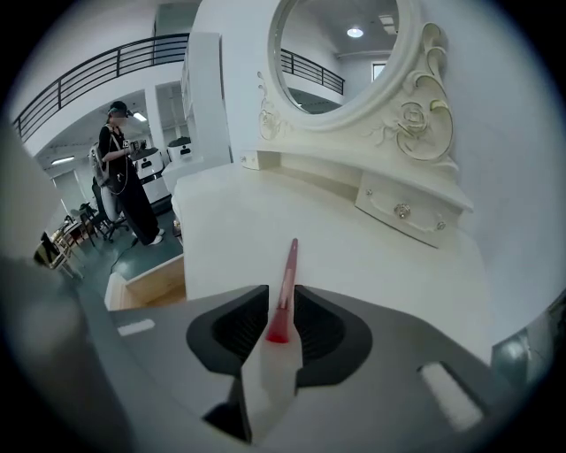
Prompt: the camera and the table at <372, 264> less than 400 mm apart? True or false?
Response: True.

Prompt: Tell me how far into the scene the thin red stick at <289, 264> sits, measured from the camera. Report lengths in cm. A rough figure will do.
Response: 15 cm.

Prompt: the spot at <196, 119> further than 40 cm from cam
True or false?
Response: True.

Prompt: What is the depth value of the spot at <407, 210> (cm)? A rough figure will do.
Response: 16 cm.

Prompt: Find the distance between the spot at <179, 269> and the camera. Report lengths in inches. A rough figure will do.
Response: 9 in.

